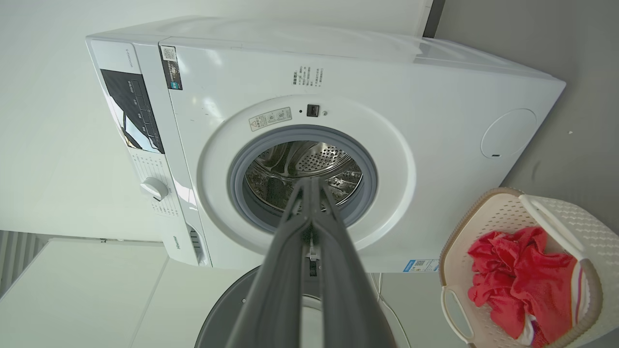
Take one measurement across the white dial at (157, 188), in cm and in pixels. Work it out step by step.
True size ≈ 5.4 cm
Edges: (143, 181), (166, 194)
Size in pixels = √((166 − 143)² + (194 − 181)²) = 26 px
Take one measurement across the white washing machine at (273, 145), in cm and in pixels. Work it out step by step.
True size ≈ 81.7 cm
Edges: (122, 139), (518, 156)
Size in pixels = √((518 − 122)² + (156 − 139)²) = 396 px
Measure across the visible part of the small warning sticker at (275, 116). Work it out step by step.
True size ≈ 8.0 cm
Edges: (250, 124), (291, 112)
Size in pixels = √((291 − 250)² + (124 − 112)²) = 43 px
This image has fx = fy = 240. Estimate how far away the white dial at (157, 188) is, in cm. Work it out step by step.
Distance from the camera = focal length × true size ÷ size in pixels = 240 × 5.4 ÷ 26 = 49.8 cm
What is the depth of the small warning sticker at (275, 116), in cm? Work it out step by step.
Distance from the camera = focal length × true size ÷ size in pixels = 240 × 8.0 ÷ 43 = 44.7 cm
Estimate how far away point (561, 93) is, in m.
0.446
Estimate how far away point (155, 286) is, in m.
0.944
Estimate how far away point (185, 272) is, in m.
1.003
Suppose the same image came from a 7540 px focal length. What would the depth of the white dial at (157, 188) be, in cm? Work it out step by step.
Distance from the camera = focal length × true size ÷ size in pixels = 7540 × 5.4 ÷ 26 = 1566.0 cm
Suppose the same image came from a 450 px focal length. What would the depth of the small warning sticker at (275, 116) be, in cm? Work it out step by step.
Distance from the camera = focal length × true size ÷ size in pixels = 450 × 8.0 ÷ 43 = 83.7 cm
